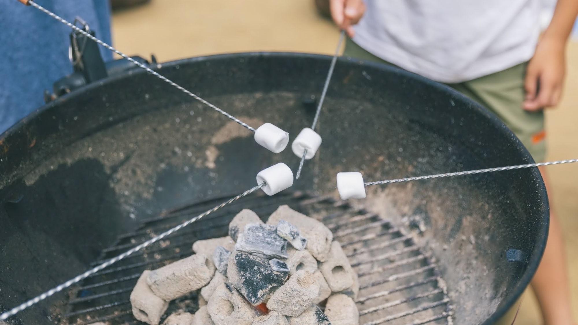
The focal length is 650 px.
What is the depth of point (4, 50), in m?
0.969
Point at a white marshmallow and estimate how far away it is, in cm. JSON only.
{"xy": [275, 178], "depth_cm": 62.4}
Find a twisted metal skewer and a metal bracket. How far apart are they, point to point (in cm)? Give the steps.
Twisted metal skewer: pixel (323, 95), depth ~ 74.8 cm
Metal bracket: pixel (86, 54), depth ~ 79.1 cm
Offset across the image ~ 29.2 cm
Depth offset = 79.1 - 74.8 = 4.3 cm
Straight-line distance = sqrt(offset across the image**2 + depth offset**2) = sqrt(29.2**2 + 4.3**2) = 29.5 cm
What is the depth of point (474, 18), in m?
0.814
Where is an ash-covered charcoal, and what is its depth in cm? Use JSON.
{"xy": [181, 277], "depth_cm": 69.0}
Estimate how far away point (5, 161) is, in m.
0.685
